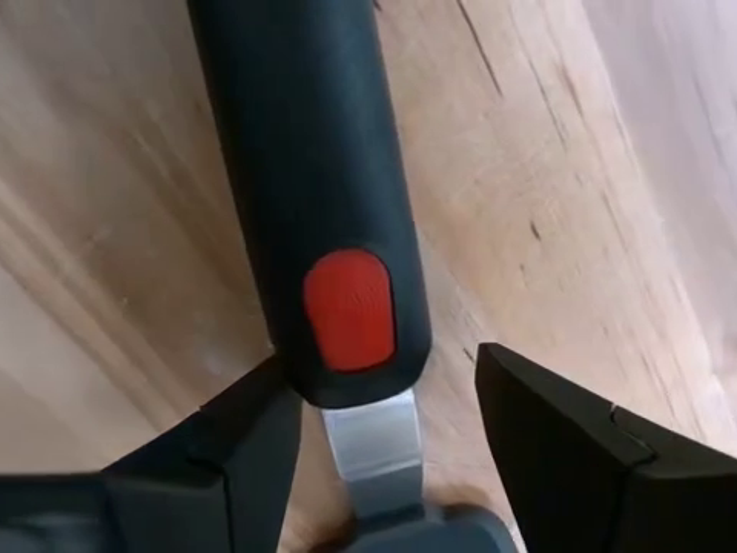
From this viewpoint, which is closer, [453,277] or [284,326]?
[284,326]

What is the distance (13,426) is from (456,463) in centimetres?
10.7

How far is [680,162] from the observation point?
0.116 meters

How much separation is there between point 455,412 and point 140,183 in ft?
0.298

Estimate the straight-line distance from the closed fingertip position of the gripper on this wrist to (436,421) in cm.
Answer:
2.9

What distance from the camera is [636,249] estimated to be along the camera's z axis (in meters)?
0.122

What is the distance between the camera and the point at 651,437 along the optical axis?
6.7 cm

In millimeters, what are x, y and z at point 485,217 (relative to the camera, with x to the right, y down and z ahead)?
(26, -13, 111)

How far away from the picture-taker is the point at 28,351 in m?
0.100

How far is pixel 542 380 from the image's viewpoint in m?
0.088

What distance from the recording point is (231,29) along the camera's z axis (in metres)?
0.069

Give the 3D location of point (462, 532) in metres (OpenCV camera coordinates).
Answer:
(0.025, 0.069, 0.135)

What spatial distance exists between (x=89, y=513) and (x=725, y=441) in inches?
6.92

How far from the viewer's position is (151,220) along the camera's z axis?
0.317ft

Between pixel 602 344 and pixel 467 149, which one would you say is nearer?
pixel 467 149

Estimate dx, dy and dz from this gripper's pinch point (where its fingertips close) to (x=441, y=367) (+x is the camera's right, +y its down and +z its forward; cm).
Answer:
(1.2, 0.3, 1.4)

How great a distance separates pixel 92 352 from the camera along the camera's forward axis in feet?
0.339

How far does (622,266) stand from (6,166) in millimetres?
133

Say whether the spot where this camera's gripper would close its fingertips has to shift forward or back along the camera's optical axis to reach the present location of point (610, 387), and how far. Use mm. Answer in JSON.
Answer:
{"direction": "forward", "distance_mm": 26}

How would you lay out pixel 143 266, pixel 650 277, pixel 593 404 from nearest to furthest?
pixel 593 404 < pixel 143 266 < pixel 650 277

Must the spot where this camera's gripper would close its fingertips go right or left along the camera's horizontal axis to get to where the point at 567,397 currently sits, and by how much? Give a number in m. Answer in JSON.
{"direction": "right", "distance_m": 0.025}

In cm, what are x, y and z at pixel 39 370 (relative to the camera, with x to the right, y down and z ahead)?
(-7.0, 2.0, 10.2)

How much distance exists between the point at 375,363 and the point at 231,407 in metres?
0.026

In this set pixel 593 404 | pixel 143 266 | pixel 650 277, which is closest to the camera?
pixel 593 404

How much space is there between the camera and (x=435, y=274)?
114mm

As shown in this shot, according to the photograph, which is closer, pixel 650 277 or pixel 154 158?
pixel 154 158

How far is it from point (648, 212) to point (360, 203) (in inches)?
3.08
